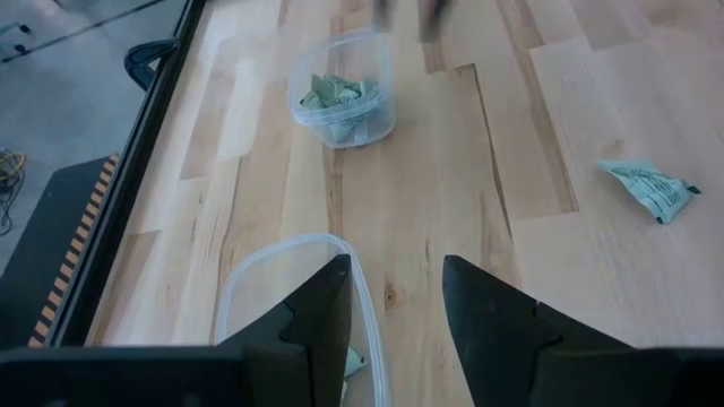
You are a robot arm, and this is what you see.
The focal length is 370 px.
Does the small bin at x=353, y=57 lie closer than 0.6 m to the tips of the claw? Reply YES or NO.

YES.

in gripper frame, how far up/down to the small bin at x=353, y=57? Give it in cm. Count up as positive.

7

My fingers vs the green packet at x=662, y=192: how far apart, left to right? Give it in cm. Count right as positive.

16

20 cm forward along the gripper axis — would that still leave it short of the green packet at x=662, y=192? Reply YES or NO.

NO.

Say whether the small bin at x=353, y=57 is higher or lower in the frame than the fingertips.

Higher.

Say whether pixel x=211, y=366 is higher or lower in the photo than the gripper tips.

Lower.

